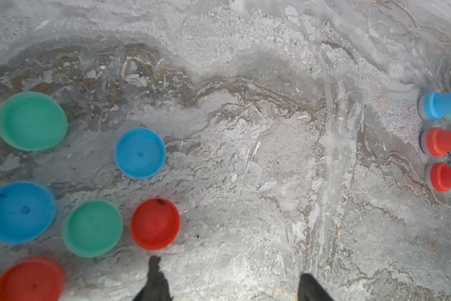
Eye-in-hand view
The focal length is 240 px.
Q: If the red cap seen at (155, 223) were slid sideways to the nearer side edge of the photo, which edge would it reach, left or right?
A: left
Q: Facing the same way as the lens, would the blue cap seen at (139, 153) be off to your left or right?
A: left
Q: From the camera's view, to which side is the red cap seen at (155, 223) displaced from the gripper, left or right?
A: left
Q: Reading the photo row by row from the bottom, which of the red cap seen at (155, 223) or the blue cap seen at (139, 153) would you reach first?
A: the red cap
